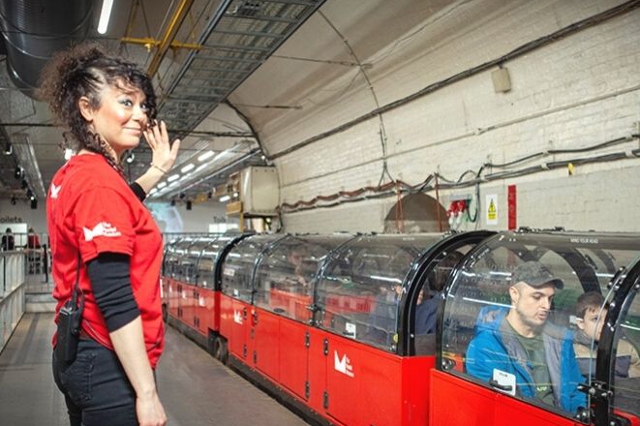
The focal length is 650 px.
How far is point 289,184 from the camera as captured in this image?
14117mm

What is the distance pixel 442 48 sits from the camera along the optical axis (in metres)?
7.82

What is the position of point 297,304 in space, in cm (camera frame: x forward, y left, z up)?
(607, 21, -86)

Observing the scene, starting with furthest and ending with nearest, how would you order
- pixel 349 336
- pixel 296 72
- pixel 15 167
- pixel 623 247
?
pixel 15 167 → pixel 296 72 → pixel 349 336 → pixel 623 247

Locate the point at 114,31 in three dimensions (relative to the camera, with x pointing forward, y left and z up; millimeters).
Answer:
(11246, 3429, 3041)

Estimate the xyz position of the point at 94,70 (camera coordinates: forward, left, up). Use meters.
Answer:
(1.97, 0.66, 0.42)

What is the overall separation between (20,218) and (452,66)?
3436 cm

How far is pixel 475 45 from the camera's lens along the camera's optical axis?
24.0 ft

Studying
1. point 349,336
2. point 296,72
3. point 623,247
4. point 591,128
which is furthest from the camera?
point 296,72

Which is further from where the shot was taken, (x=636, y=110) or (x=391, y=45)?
(x=391, y=45)

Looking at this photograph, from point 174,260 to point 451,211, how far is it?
20.9 feet

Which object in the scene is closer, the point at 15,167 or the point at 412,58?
the point at 412,58

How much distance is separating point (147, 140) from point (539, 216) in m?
5.19

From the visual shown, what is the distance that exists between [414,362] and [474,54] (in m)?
4.49

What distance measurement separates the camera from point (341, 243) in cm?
596

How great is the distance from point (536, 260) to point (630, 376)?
961mm

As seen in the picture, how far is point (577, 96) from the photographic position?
6151 mm

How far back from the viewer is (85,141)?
1.94 meters

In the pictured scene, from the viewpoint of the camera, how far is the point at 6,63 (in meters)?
10.6

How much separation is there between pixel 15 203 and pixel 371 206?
31.3 metres

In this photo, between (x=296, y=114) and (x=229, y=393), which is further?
(x=296, y=114)

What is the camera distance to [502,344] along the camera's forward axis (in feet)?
11.0

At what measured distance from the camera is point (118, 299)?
5.48 feet
